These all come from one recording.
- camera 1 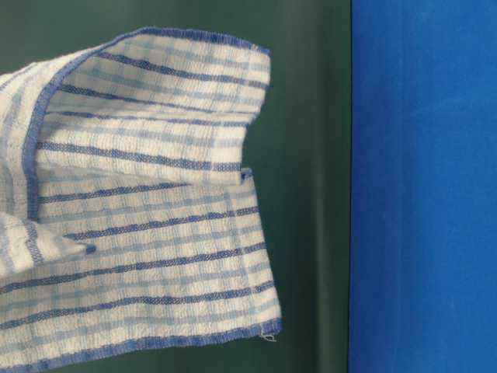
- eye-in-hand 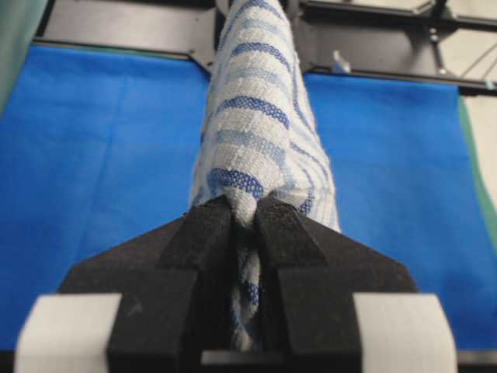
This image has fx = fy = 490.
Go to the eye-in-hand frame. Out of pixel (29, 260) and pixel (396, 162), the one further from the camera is pixel (396, 162).
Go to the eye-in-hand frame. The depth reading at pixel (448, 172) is 709 mm.
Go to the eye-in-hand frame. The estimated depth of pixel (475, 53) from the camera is 877 mm.
